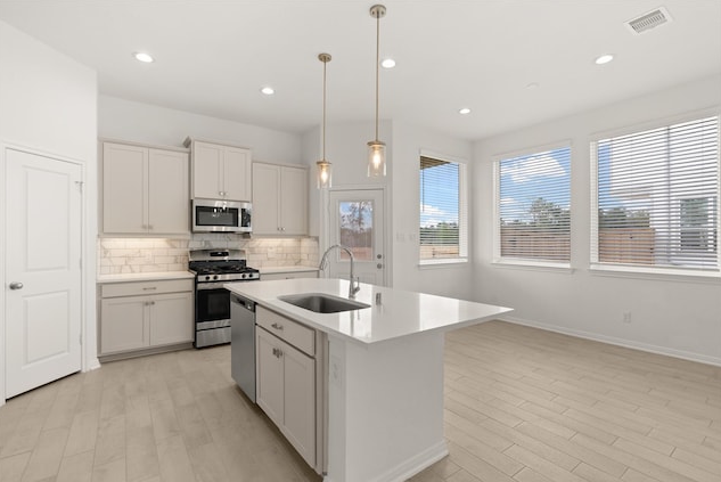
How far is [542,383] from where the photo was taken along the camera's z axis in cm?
315

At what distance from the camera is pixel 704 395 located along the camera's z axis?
9.52 ft

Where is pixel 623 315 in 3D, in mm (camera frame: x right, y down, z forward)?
(3177, 894, 4251)

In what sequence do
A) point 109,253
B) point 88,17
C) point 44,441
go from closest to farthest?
point 44,441 → point 88,17 → point 109,253

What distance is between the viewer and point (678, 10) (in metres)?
2.59

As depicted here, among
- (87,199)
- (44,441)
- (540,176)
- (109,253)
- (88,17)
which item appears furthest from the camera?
(540,176)

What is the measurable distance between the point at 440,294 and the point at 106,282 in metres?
4.30

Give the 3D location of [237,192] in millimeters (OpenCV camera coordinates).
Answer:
(-1622, -645, 4619)

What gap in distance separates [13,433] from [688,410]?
4785mm

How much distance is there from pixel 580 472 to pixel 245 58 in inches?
156

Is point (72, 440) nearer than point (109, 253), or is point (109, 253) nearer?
point (72, 440)

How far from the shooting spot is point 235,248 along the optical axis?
489cm

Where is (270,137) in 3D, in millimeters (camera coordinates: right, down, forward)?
(-1369, -1576, 5334)

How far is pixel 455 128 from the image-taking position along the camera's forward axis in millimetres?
5278

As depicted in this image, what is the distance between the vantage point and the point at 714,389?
3.03 m

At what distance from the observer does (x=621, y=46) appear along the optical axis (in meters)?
3.04

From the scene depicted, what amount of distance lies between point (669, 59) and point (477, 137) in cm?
262

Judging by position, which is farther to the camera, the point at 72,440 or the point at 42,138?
the point at 42,138

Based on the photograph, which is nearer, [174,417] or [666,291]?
[174,417]

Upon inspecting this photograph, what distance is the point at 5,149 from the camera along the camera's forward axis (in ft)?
9.11

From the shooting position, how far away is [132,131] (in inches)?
168

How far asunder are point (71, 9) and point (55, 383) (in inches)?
122

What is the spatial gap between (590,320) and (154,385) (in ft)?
16.5
